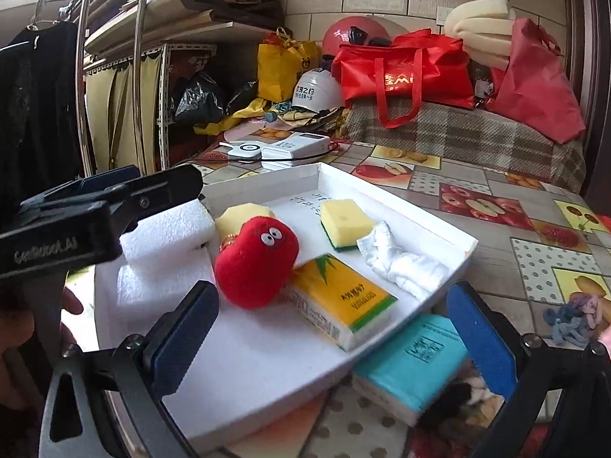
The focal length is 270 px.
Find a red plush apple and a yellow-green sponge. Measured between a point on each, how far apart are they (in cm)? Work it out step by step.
Red plush apple: pixel (255, 260), depth ≈ 16.9 cm
Yellow-green sponge: pixel (346, 220), depth ≈ 27.4 cm
Gap across the image ≈ 6.7 cm
Depth gap = 27.4 − 16.9 = 10.5 cm
Total distance = √(gap across the image² + depth gap²) = √(6.7² + 10.5²) = 12.5 cm
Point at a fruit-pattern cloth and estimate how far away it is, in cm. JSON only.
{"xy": [491, 204], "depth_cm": 40.4}
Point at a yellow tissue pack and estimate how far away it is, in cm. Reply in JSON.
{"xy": [344, 297], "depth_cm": 17.8}
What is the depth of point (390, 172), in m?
0.502
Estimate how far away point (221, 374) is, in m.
0.140
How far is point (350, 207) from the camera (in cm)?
29.8
